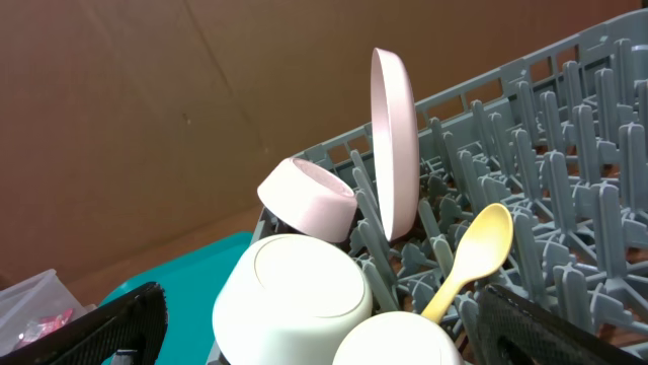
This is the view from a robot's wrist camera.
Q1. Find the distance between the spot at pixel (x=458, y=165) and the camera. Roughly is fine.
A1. 15 in

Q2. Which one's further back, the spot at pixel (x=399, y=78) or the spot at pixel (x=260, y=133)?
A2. the spot at pixel (x=260, y=133)

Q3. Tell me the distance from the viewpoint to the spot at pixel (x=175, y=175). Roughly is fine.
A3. 26 in

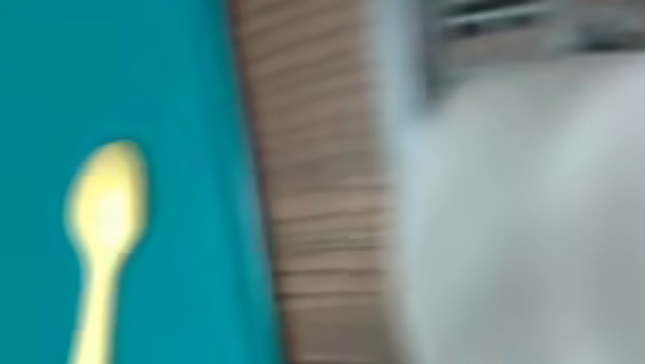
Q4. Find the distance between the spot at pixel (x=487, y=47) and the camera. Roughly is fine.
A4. 12 in

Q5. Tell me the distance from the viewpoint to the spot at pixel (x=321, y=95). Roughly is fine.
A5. 13 in

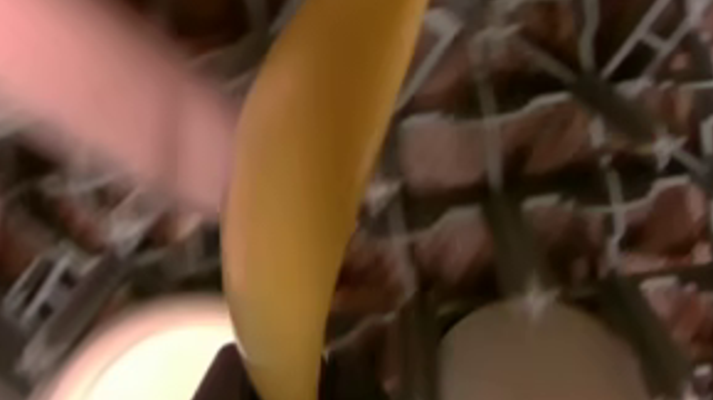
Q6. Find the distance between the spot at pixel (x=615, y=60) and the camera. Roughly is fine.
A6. 11 in

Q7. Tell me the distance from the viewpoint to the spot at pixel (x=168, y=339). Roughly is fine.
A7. 9 in

